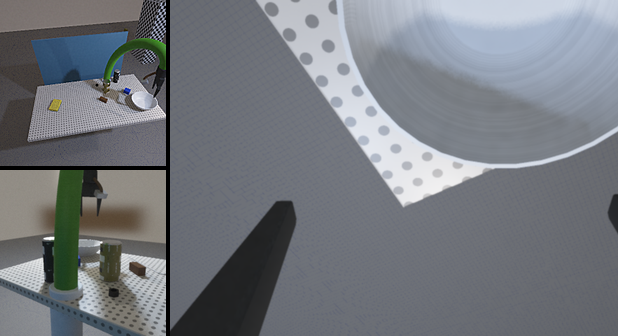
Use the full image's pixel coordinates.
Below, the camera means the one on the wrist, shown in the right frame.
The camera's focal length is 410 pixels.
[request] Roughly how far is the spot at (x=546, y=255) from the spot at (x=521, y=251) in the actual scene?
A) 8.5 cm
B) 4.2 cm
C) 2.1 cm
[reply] A
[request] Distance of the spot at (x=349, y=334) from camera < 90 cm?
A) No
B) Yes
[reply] A
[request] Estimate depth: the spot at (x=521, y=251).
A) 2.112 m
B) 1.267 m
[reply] B
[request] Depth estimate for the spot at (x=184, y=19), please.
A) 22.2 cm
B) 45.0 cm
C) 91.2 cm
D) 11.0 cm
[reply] C
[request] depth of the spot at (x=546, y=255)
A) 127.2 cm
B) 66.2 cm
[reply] A
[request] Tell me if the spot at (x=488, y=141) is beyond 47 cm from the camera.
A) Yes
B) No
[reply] B
